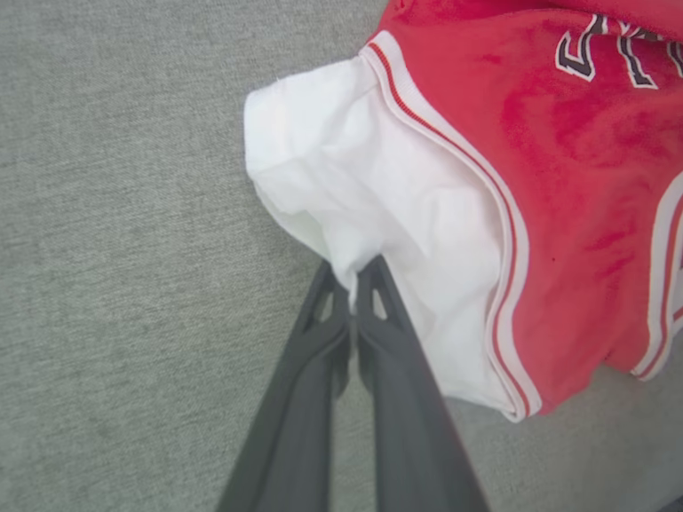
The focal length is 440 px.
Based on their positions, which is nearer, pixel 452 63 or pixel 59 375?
pixel 59 375

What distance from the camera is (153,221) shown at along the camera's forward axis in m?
0.165

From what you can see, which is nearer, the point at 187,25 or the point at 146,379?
the point at 146,379

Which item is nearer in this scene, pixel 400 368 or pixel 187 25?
pixel 400 368

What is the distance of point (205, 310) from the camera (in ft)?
0.536

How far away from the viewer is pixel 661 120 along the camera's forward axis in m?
0.183

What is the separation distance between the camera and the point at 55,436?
150 millimetres

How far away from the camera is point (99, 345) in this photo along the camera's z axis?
0.157m

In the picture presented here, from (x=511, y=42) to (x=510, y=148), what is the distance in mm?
54

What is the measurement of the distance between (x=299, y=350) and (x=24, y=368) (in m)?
0.126

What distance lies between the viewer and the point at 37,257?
6.21 inches

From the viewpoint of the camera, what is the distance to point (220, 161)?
17.1cm

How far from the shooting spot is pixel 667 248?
17.7 cm

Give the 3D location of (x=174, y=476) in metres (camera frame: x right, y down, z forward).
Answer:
(-0.056, 0.074, 0.154)

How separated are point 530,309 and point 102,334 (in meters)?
0.154

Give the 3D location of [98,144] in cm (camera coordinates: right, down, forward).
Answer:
(-9.1, -4.2, 16.7)

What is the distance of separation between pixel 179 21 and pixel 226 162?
0.068m

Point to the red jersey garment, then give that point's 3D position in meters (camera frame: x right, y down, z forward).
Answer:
(591,129), at (0.110, -0.056, 0.179)
